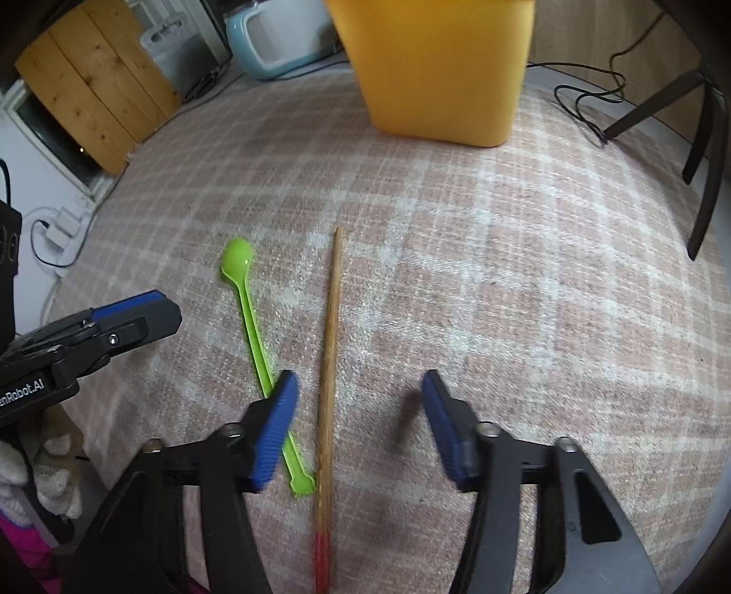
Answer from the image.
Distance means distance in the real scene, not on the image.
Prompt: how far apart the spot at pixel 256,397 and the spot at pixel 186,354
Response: It's about 6.7 cm.

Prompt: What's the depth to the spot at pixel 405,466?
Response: Estimated at 11.6 cm.

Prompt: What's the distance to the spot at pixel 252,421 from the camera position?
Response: 8.4 cm or so.

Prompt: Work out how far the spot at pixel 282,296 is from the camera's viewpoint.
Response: Roughly 16.4 cm.

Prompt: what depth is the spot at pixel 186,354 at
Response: Close to 16.5 cm.

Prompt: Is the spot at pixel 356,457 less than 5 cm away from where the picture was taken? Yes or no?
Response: no

